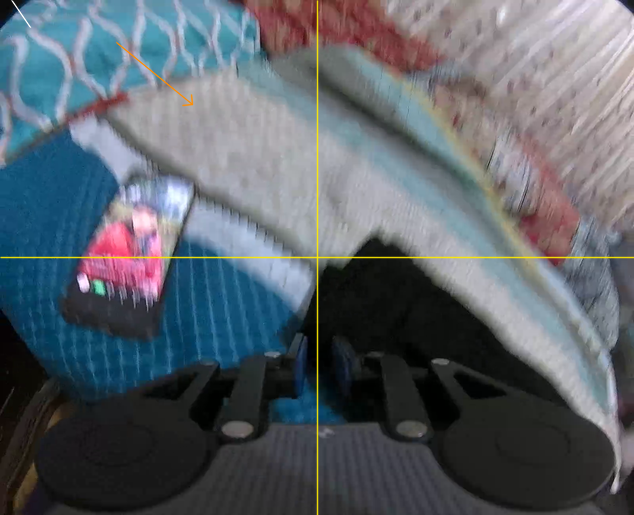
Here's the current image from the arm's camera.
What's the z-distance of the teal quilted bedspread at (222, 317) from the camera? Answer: Approximately 7.5 in.
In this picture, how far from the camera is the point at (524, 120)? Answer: Approximately 38.9 in.
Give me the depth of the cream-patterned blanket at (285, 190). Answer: Approximately 11.8 in.
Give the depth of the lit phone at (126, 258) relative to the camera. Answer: Approximately 7.0 in.
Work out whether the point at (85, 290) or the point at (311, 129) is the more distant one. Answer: The point at (311, 129).
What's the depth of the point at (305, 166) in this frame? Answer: Approximately 13.7 in.
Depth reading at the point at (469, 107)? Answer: Approximately 27.2 in.
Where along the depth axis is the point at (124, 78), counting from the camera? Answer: Approximately 10.2 in.
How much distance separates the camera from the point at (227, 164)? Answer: Approximately 11.2 in.
